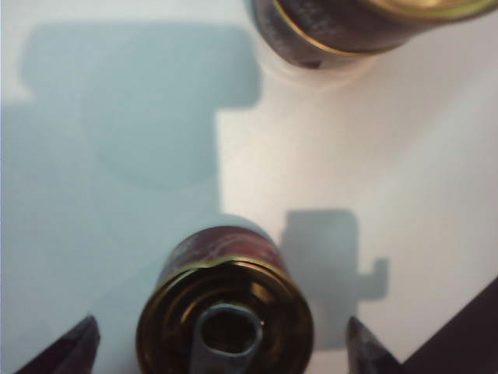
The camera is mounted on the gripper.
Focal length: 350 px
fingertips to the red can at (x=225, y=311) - 0.012 meters
